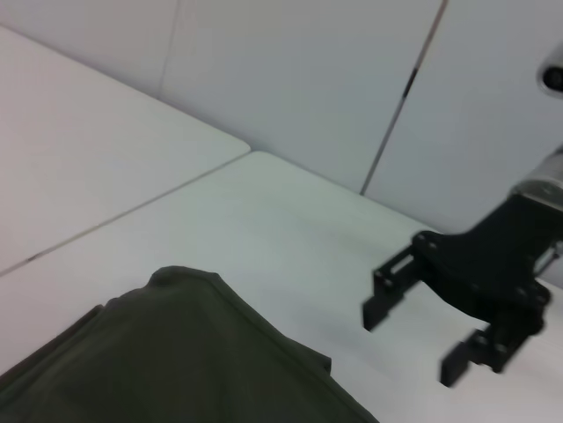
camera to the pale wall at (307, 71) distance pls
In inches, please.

32.2 inches.

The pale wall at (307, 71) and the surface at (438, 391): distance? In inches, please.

20.2 inches.

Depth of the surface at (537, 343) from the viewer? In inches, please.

24.2 inches.

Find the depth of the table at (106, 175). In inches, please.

24.7 inches.

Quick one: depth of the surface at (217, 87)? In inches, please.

34.8 inches.

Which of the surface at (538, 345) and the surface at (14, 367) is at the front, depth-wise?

The surface at (14, 367).

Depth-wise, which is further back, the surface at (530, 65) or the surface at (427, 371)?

The surface at (530, 65).

